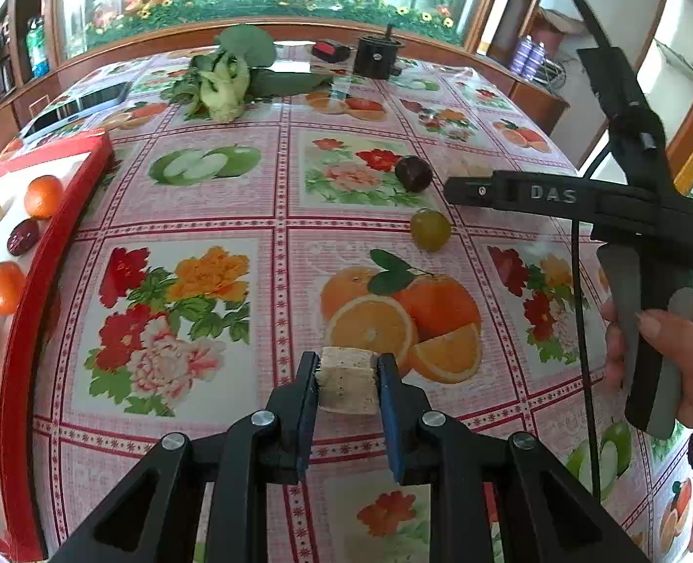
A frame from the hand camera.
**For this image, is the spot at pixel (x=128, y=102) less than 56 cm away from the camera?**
Yes

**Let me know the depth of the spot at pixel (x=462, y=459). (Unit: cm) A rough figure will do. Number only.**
6

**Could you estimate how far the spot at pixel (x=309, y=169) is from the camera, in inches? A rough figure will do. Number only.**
8

